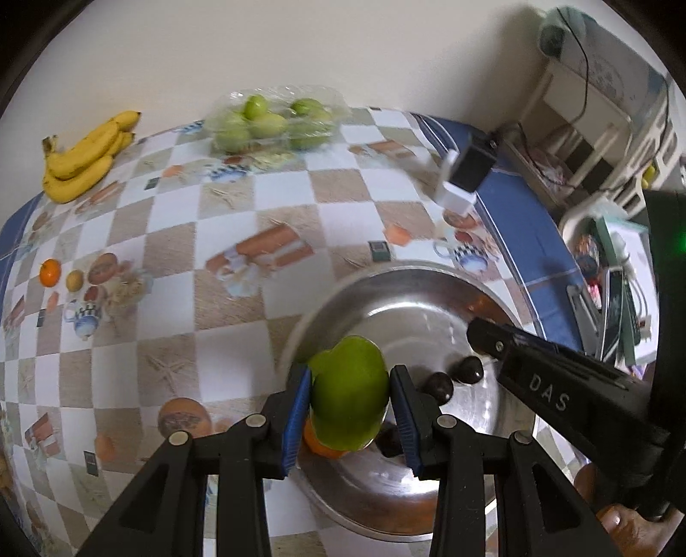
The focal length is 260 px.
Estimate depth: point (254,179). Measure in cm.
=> Maybe 27.7 cm.
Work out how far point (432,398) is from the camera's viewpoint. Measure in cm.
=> Somewhere near 9.5 cm.
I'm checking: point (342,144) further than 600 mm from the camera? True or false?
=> false
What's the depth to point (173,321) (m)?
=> It's roughly 0.201 m from the lens.
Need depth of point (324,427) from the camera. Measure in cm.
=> Around 10.8 cm.
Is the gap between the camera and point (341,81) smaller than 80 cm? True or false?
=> true
